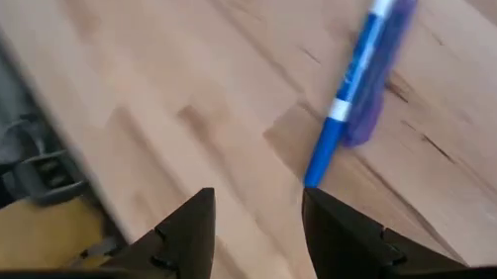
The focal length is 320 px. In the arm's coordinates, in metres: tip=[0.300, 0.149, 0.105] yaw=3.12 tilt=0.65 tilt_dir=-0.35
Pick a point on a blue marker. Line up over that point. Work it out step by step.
Blue marker: at (330, 138)
Spot straight below the gripper: (355, 151)
Error right in the picture ≈ -0.013 m
Error up in the picture ≈ 0.009 m
Picture right, in the arm's axes = (cos(yaw), sin(yaw)) = (cos(3.12), sin(3.12)) = (-1.000, 0.022)
Picture up, in the arm's axes = (-sin(yaw), cos(yaw)) = (-0.022, -1.000)
Move = error right · picture right + error up · picture up = -0.013 · (-1.000, 0.022) + 0.009 · (-0.022, -1.000) = (0.013, -0.009) m
Goal = tip + move = (0.300, 0.149) + (0.013, -0.009) = (0.313, 0.140) m
Length of the move = √(0.013² + (-0.009)²) = 0.016 m
Lined up already (within 0.02 m)? 0.016 < 0.02, so yes
